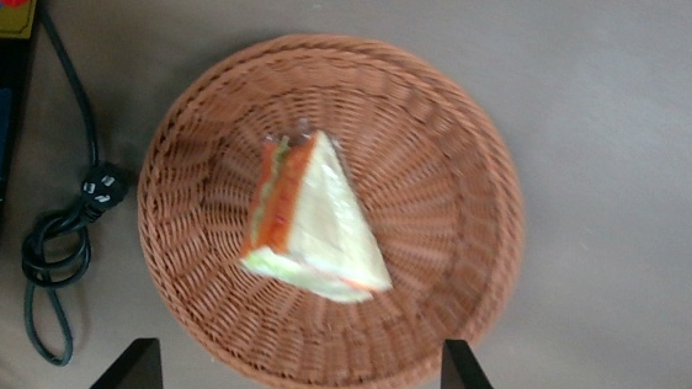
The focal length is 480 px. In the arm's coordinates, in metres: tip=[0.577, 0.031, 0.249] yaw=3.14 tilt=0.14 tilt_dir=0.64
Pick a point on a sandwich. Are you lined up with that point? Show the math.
Sandwich: pixel (313, 217)
Going straight down, the gripper lands at: (353, 198)
Error right in the picture: about -0.023 m
Error up in the picture: about -0.002 m
Picture right, in the arm's axes = (cos(yaw), sin(yaw)) = (cos(3.14), sin(3.14)) = (-1.000, 0.002)
Picture up, in the arm's axes = (-sin(yaw), cos(yaw)) = (-0.002, -1.000)
Move = error right * picture right + error up * picture up = -0.023 * (-1.000, 0.002) + (-0.002) * (-0.002, -1.000) = (0.023, 0.002) m
Target = tip + move = (0.577, 0.031) + (0.023, 0.002) = (0.600, 0.033) m
Distance to move = sqrt(0.023^2 + 0.002^2) = 0.023 m
Lined up (within 0.02 m)? 0.023 >= 0.02, so no
